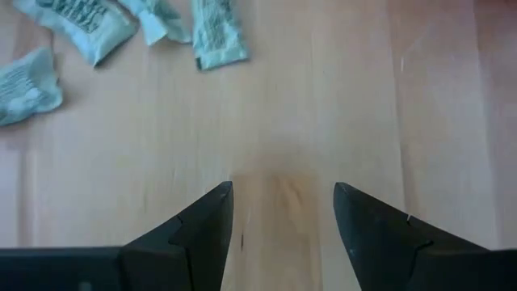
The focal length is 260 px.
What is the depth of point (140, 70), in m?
0.132
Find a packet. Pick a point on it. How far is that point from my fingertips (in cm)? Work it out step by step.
Where the fingertips would meet: at (285, 193), depth: about 11.0 cm
Packet: at (31, 96), depth: about 12.3 cm
Ahead = object depth - fingertip depth = 12.3 - 11.0 = 1.3 cm
Right of the fingertips: about -12.0 cm
Down from the fingertips: about -4.3 cm
Straight-line distance = sqrt(ahead^2 + right^2 + down^2) = sqrt(1.3^2 + (-12.0)^2 + (-4.3)^2) = 12.8 cm
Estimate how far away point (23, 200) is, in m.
0.126
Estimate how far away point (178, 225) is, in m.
0.068
